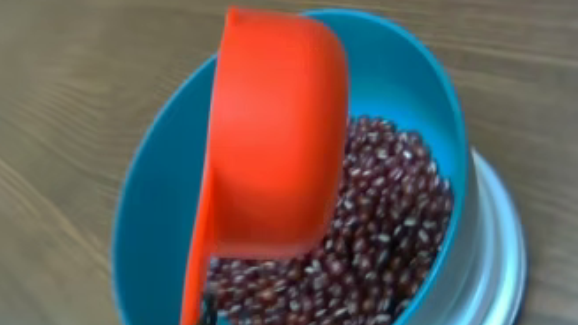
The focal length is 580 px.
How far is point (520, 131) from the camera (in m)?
0.28
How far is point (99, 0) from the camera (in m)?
0.64
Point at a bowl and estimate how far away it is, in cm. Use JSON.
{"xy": [400, 89], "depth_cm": 25.6}
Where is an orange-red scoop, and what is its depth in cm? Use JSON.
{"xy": [278, 101], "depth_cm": 12.0}
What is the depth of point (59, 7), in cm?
70.5
